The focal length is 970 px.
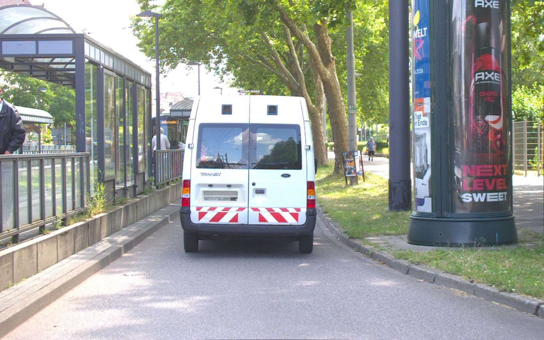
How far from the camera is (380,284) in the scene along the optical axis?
11.2 metres

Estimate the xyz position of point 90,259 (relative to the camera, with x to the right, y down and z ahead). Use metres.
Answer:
(-2.30, 1.18, 12.40)

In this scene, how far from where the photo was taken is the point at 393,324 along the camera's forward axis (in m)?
8.43

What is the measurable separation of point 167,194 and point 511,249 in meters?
10.5

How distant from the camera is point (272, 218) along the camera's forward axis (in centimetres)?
1313

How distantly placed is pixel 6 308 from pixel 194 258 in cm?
538

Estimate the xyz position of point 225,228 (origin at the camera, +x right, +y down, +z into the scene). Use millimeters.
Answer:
(-604, 830, 13129)

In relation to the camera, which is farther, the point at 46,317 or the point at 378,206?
the point at 378,206

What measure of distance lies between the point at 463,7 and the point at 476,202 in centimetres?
283

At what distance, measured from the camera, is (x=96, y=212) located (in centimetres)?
1436

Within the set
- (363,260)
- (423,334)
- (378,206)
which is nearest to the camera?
(423,334)

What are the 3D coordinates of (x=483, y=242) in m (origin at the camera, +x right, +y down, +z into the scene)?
(3.09, 1.09, 14.03)

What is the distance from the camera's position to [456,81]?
46.2 ft

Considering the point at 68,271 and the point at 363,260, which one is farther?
the point at 363,260

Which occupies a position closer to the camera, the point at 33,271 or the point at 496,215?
the point at 33,271

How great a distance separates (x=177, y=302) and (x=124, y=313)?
0.80 meters

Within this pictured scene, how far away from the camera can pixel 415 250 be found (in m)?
14.1

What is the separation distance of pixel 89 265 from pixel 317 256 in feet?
11.5

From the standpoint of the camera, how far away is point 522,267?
11312 millimetres

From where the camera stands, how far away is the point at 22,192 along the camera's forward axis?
10.4m

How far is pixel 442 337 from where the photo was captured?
26.1ft

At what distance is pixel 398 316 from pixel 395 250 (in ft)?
17.7

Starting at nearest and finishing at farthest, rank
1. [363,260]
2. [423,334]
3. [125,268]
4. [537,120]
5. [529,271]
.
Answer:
1. [423,334]
2. [529,271]
3. [125,268]
4. [363,260]
5. [537,120]
